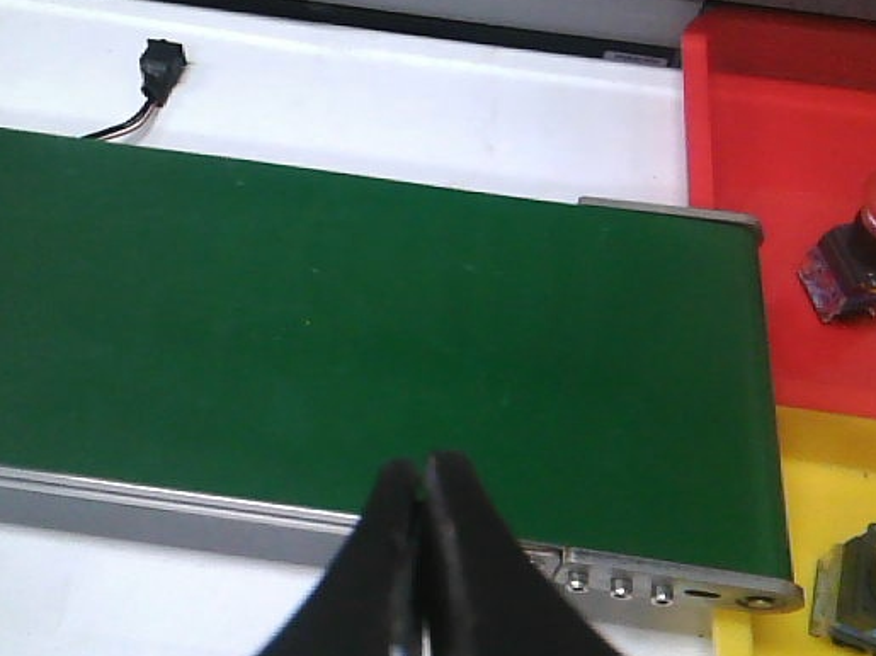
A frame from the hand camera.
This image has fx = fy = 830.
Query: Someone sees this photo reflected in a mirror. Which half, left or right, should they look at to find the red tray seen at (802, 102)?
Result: left
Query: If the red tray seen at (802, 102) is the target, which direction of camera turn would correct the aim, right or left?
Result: right
